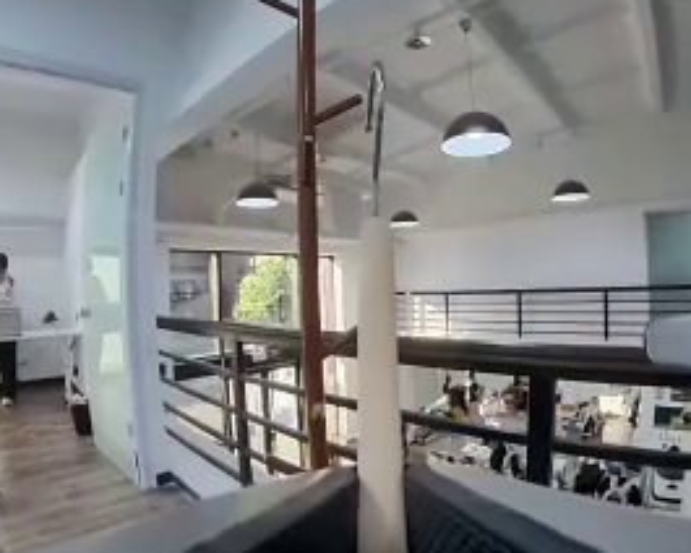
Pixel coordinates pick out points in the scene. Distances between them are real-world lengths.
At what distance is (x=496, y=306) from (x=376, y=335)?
6.51m

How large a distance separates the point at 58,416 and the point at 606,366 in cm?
426.4

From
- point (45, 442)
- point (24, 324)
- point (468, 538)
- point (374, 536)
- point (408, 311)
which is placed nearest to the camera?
point (468, 538)

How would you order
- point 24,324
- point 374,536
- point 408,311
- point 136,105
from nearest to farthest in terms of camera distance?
point 374,536 < point 136,105 < point 24,324 < point 408,311

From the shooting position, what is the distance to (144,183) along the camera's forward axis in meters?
2.08

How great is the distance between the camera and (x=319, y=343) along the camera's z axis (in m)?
0.62

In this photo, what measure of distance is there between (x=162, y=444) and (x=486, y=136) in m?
2.88

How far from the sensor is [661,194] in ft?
14.53

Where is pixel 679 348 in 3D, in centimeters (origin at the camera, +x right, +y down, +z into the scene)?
(16.0, 3.5, 15.1)

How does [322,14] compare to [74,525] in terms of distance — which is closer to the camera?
[322,14]

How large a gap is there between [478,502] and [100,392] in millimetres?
3062

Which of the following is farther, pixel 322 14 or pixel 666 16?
pixel 666 16

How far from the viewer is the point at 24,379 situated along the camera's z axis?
11.763ft

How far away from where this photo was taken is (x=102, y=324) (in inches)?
92.11

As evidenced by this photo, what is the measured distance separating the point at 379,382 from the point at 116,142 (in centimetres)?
268.1

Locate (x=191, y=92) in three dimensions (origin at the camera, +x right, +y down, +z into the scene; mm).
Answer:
(-842, -995, 1960)

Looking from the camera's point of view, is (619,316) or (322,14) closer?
(322,14)

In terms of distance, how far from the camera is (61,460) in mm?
2355

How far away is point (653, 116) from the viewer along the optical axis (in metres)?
4.41

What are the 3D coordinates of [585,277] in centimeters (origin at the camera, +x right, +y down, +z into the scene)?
(352.9, 1.6, 519.7)

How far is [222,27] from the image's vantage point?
1.77 metres

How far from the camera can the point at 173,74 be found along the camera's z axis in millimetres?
2140

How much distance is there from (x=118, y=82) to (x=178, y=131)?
1.501 feet
